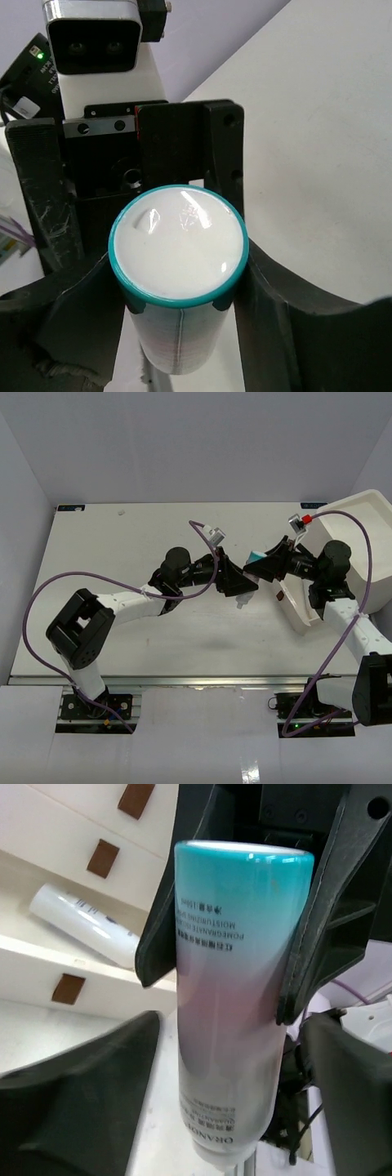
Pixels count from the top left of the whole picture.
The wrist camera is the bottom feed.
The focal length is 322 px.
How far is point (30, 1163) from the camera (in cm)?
6.7
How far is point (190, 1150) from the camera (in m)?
0.351
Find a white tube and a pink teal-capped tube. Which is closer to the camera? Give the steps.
White tube: at (83, 923), depth: about 37.7 cm
Pink teal-capped tube: at (230, 988), depth: about 9.7 cm
Compare the depths: 9.7 < 37.7
Closer to the camera: pink teal-capped tube
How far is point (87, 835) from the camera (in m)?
0.314
